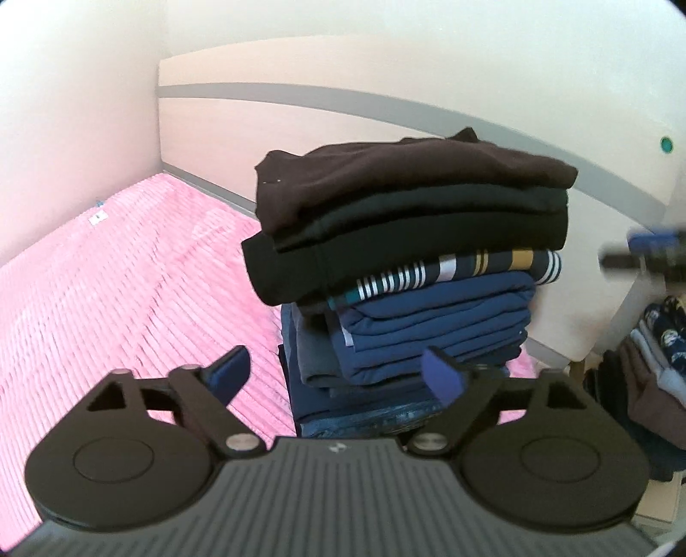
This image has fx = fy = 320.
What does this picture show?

A gripper is in front of a tall stack of folded dark clothes on a bed with a pink cover, with more folded clothes off to the right.

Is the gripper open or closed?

Open

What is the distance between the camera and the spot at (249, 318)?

0.556 metres

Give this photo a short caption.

Folded dark clothes on a pink bed

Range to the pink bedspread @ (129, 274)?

0.630 metres

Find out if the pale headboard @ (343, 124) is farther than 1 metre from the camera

No

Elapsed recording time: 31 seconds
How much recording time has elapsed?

The elapsed recording time is 31 seconds.

